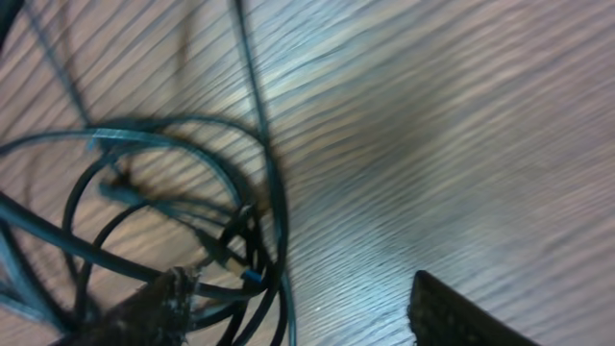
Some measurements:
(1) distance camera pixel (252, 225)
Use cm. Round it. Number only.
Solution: 19
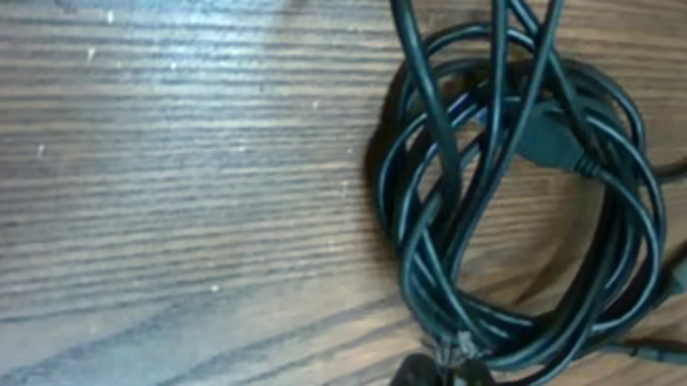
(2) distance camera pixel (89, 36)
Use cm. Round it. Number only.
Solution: 19
